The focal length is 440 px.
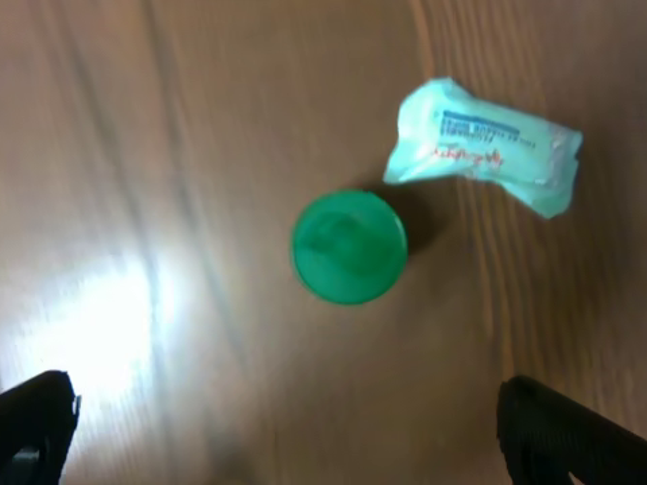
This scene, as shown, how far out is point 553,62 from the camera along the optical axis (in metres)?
0.329

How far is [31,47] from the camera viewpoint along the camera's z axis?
0.312m

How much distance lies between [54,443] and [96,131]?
0.288m

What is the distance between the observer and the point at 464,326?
0.331 metres

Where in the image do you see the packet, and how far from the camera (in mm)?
[484,131], 284 mm

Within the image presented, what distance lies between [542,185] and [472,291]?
89 mm

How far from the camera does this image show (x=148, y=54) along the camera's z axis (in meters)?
0.316

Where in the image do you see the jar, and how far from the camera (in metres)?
(349, 247), 0.245 metres

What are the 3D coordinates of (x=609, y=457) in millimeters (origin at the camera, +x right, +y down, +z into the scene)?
(42, 31, 67)

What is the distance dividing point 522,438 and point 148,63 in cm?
33.2

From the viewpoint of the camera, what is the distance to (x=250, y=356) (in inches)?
12.81

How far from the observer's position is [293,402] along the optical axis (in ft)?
1.075

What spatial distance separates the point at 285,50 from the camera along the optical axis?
0.320 m

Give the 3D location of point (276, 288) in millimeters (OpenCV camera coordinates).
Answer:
(-35, 35, 325)

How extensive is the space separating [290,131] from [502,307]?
20.2 centimetres

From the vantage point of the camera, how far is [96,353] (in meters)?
0.321
